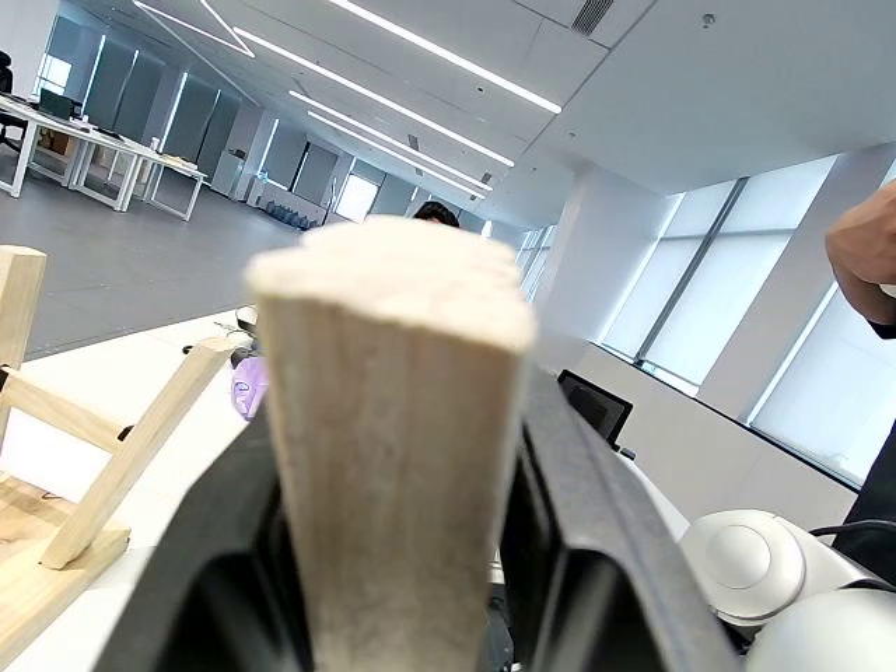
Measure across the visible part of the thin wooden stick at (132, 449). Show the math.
Real size ≈ 2.3 cm
Edge pixels: (122, 442), (149, 462)
Size in pixels = sqrt((149 - 122)^2 + (462 - 442)^2) = 34 px
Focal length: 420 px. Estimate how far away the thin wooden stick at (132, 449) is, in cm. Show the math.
Distance from the camera = focal length * real size / size in pixels = 420 * 2.3 / 34 = 28.4 cm
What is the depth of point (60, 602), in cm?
30.1
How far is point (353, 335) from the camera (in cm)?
4.7
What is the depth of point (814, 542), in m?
0.273
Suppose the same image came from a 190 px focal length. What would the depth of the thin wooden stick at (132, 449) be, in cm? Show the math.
Distance from the camera = focal length * real size / size in pixels = 190 * 2.3 / 34 = 12.9 cm
